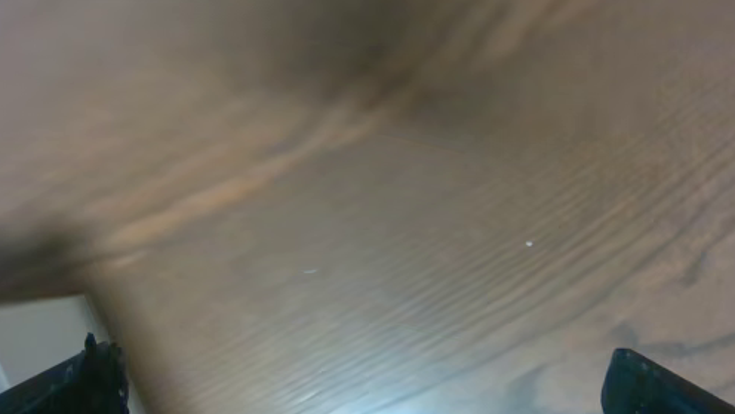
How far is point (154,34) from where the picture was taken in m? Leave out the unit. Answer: 0.340
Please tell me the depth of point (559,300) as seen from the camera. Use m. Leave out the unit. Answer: 0.294
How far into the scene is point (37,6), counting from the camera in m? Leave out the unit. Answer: 0.351
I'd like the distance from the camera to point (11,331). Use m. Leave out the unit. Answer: 0.257
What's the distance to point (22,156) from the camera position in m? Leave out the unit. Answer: 0.341
